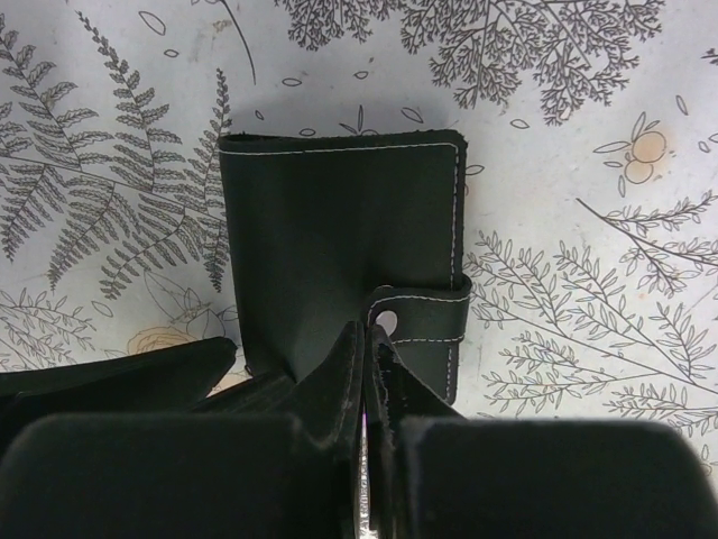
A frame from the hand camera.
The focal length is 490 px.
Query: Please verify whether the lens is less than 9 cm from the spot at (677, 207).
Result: no
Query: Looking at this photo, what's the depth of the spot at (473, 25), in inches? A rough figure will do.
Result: 5 in
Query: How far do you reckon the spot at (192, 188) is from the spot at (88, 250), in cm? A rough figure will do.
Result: 5 cm
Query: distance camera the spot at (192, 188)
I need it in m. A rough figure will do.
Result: 0.17 m
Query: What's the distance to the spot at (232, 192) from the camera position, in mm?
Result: 160 mm
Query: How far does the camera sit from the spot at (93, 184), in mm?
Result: 169 mm
